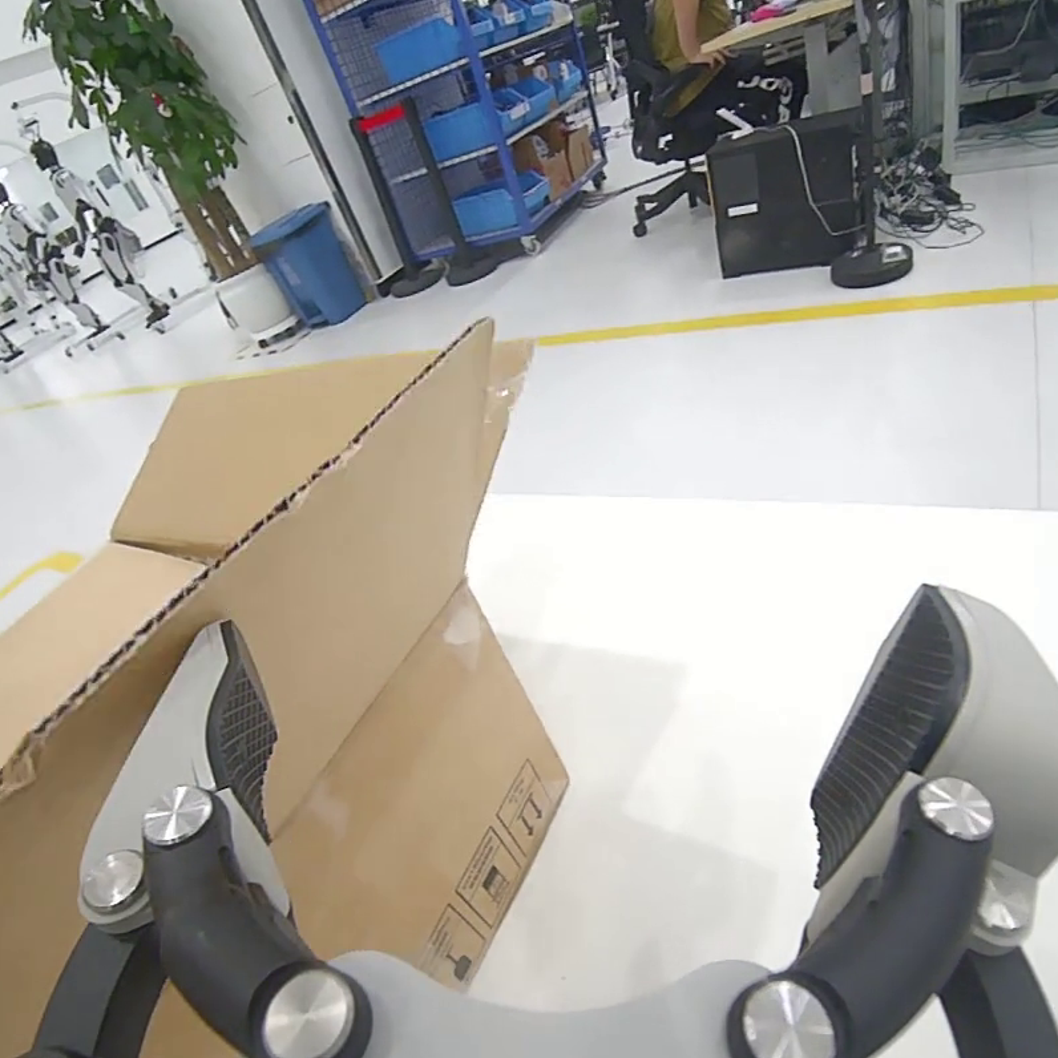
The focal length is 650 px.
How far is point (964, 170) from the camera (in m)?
2.42
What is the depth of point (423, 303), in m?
3.34
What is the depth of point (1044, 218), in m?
1.96
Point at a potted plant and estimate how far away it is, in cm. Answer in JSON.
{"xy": [116, 43], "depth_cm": 271.3}
